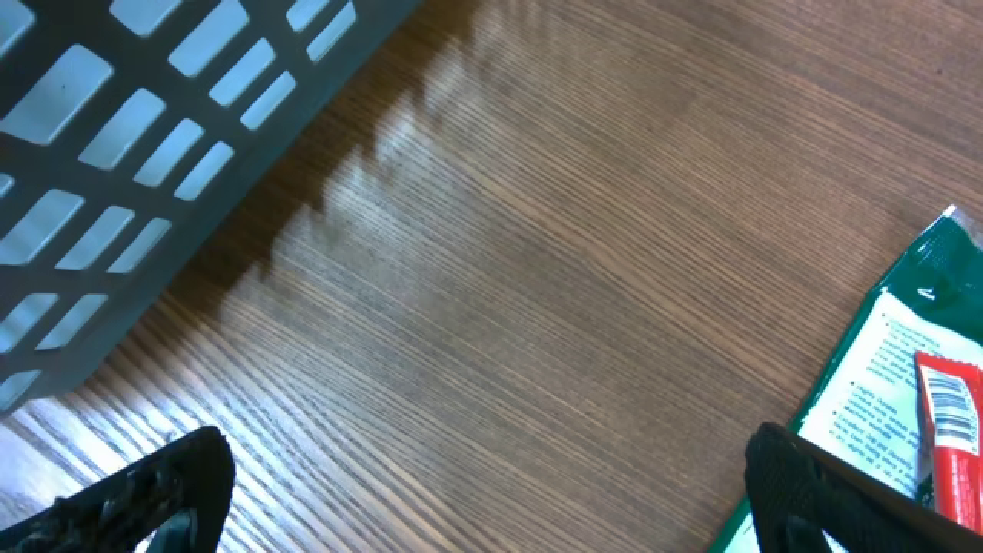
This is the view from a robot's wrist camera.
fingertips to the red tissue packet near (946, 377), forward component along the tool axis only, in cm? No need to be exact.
~9 centimetres.
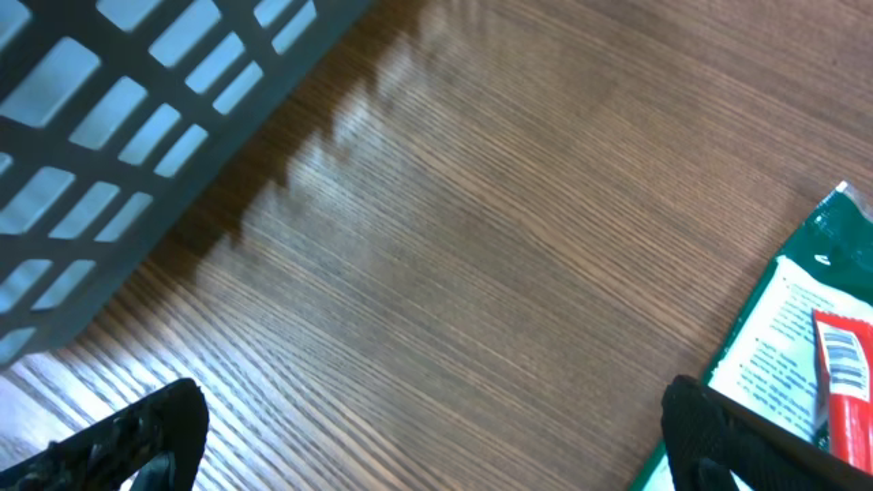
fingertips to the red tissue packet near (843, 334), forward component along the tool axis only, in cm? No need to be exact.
~9 centimetres.
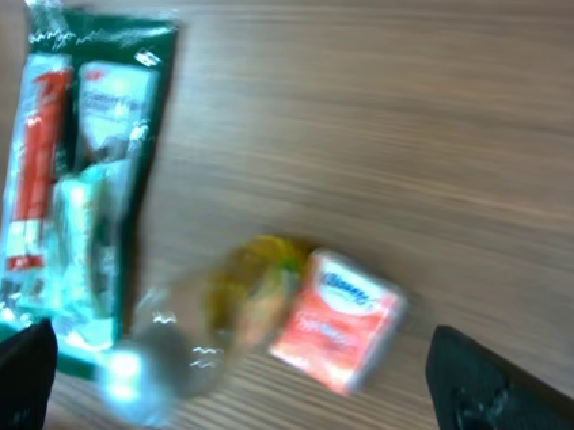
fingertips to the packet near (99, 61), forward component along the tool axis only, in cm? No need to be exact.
~27 centimetres.
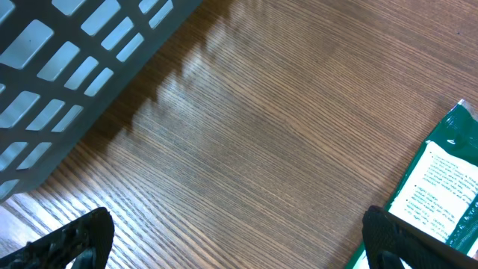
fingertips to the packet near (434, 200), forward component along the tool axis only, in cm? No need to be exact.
~9 centimetres.
